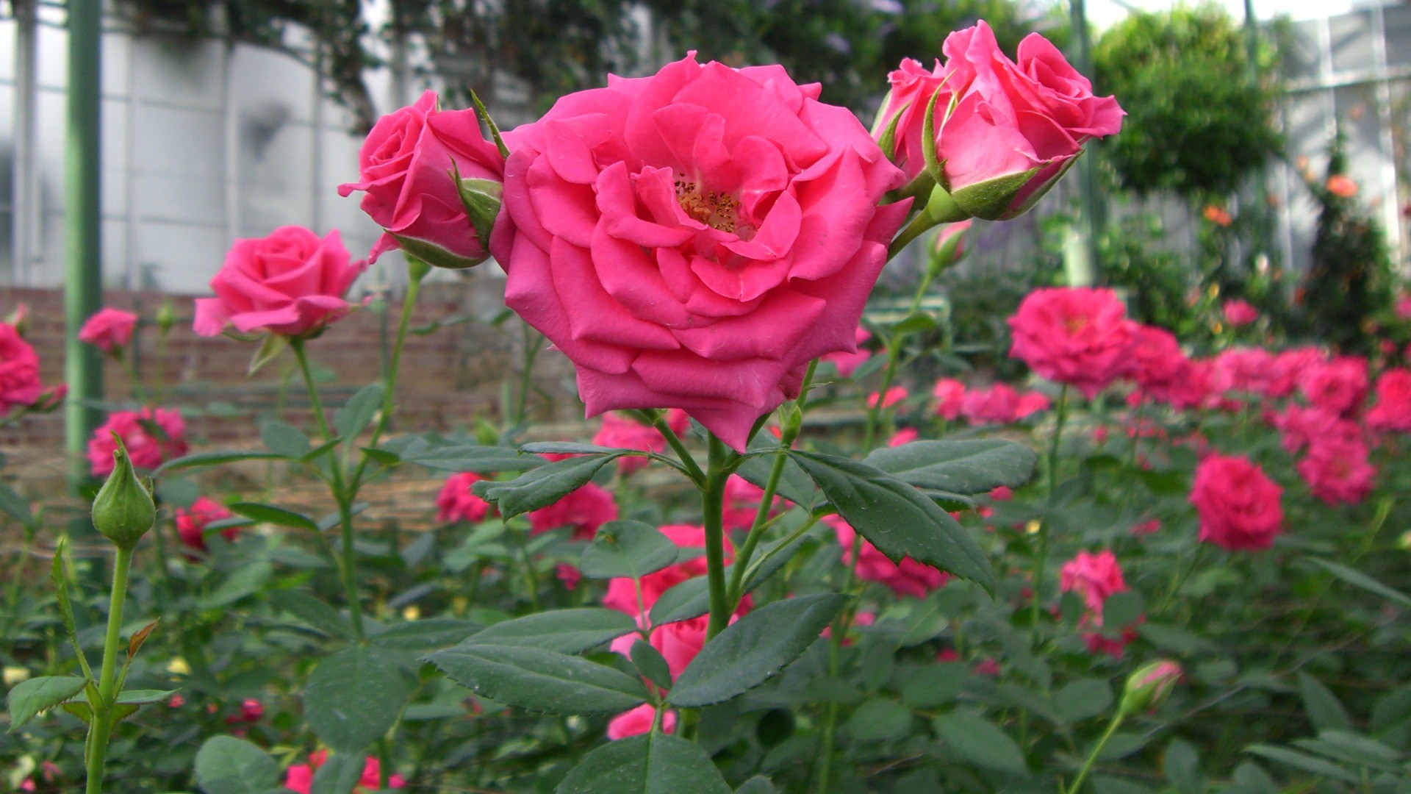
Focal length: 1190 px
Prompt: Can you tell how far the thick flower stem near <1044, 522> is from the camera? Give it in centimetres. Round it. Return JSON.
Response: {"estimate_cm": 47}

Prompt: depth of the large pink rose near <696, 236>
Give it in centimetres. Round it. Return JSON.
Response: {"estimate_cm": 20}

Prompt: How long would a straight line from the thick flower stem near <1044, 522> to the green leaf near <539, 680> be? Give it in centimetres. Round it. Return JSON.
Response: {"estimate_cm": 29}

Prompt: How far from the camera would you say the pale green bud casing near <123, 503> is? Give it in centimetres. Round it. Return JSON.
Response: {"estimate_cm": 24}

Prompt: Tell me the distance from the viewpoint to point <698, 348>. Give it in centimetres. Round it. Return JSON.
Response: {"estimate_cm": 19}

